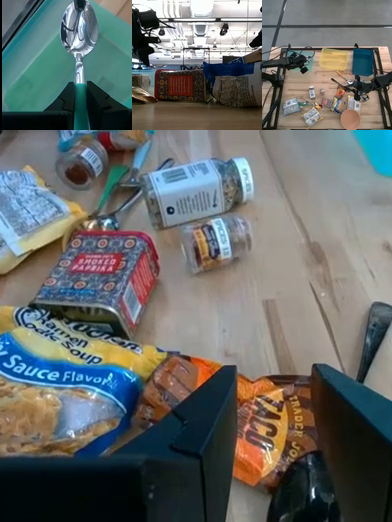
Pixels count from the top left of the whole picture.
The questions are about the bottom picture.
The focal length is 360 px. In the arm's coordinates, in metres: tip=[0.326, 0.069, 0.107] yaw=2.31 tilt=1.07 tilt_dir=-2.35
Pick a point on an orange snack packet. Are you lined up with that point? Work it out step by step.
Orange snack packet: at (266, 429)
Where the gripper would land if it went straight down: (285, 486)
Gap right in the image ≈ -0.009 m
Gap up in the image ≈ 0.032 m
Image right, in the arm's axes = (cos(yaw), sin(yaw)) = (cos(2.31), sin(2.31)) = (-0.674, 0.739)
Image up, in the arm's axes = (-sin(yaw), cos(yaw)) = (-0.739, -0.674)
Move = gap right * image right + gap up * image up = -0.009 * (-0.674, 0.739) + 0.032 * (-0.739, -0.674) = (-0.018, -0.028) m
New position = tip + move = (0.326, 0.069) + (-0.018, -0.028) = (0.308, 0.041) m
Length of the move = sqrt((-0.018)^2 + (-0.028)^2) = 0.033 m
Lined up (within 0.02 m)? 0.033 >= 0.02, so no
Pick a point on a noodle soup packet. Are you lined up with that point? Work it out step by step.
Noodle soup packet: at (32, 386)
Where the gripper would land if it went straight down: (285, 486)
Gap right in the image ≈ -0.134 m
Gap up in the image ≈ 0.041 m
Image right, in the arm's axes = (cos(yaw), sin(yaw)) = (cos(2.31), sin(2.31)) = (-0.674, 0.739)
Image up, in the arm's axes = (-sin(yaw), cos(yaw)) = (-0.739, -0.674)
Move = gap right * image right + gap up * image up = -0.134 * (-0.674, 0.739) + 0.041 * (-0.739, -0.674) = (0.060, -0.127) m
New position = tip + move = (0.326, 0.069) + (0.060, -0.127) = (0.386, -0.058) m
Length of the move = sqrt(0.060^2 + (-0.127)^2) = 0.140 m
Lined up (within 0.02 m)? 0.140 >= 0.02, so no
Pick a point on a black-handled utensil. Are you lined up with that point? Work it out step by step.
Black-handled utensil: at (375, 332)
Where the gripper would land if it went straight down: (285, 486)
Gap right in the image ≈ 0.074 m
Gap up in the image ≈ 0.110 m
Image right, in the arm's axes = (cos(yaw), sin(yaw)) = (cos(2.31), sin(2.31)) = (-0.674, 0.739)
Image up, in the arm's axes = (-sin(yaw), cos(yaw)) = (-0.739, -0.674)
Move = gap right * image right + gap up * image up = 0.074 * (-0.674, 0.739) + 0.110 * (-0.739, -0.674) = (-0.131, -0.019) m
New position = tip + move = (0.326, 0.069) + (-0.131, -0.019) = (0.195, 0.050) m
Length of the move = sqrt((-0.131)^2 + (-0.019)^2) = 0.132 m
Lined up (within 0.02 m)? 0.132 >= 0.02, so no
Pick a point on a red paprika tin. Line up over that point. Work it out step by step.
Red paprika tin: at (103, 277)
Where the gripper would land if it went straight down: (285, 486)
Gap right in the image ≈ -0.119 m
Gap up in the image ≈ 0.132 m
Image right, in the arm's axes = (cos(yaw), sin(yaw)) = (cos(2.31), sin(2.31)) = (-0.674, 0.739)
Image up, in the arm's axes = (-sin(yaw), cos(yaw)) = (-0.739, -0.674)
Move = gap right * image right + gap up * image up = -0.119 * (-0.674, 0.739) + 0.132 * (-0.739, -0.674) = (-0.017, -0.177) m
New position = tip + move = (0.326, 0.069) + (-0.017, -0.177) = (0.309, -0.108) m
Length of the move = sqrt((-0.017)^2 + (-0.177)^2) = 0.178 m
Lined up already (within 0.02 m)? 0.178 >= 0.02, so no
